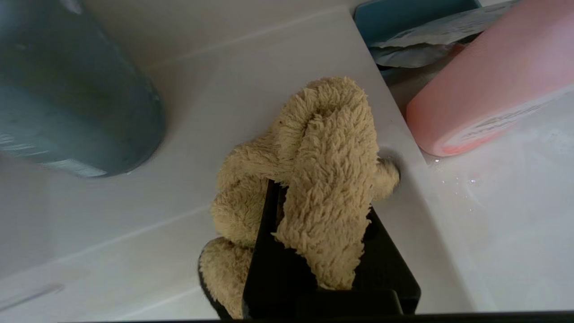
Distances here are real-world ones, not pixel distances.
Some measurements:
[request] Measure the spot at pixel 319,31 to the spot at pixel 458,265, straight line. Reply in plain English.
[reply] Somewhere around 0.185 metres.
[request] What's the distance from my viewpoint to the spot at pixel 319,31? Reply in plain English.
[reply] Around 0.219 metres.
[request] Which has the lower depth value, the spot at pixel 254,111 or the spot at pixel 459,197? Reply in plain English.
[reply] The spot at pixel 254,111, by the look of it.
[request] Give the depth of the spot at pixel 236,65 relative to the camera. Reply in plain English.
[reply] 0.213 metres, roughly.
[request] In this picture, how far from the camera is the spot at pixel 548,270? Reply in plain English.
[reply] I'd say 0.223 metres.
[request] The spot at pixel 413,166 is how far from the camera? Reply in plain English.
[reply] Depth: 0.182 metres.
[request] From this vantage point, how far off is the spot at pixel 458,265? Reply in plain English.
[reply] 0.166 metres.
